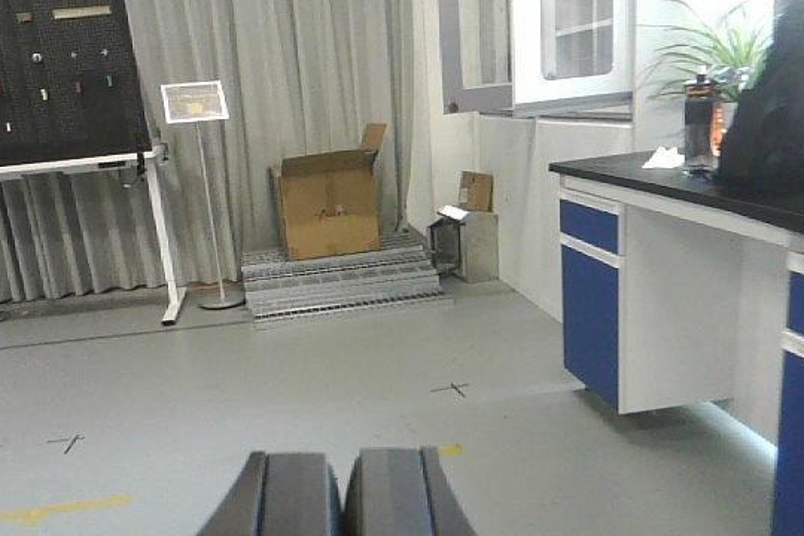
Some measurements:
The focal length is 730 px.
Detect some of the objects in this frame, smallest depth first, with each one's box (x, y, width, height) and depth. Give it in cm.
dark water bottle: [683, 68, 35, 106], 170.4 cm
crumpled white tissue: [643, 147, 42, 21], 199.1 cm
blue and white cabinet: [560, 188, 180, 226], 199.3 cm
white sign stand: [161, 80, 85, 230], 361.7 cm
cardboard box: [278, 124, 109, 135], 377.1 cm
cardboard box: [459, 171, 34, 40], 386.4 cm

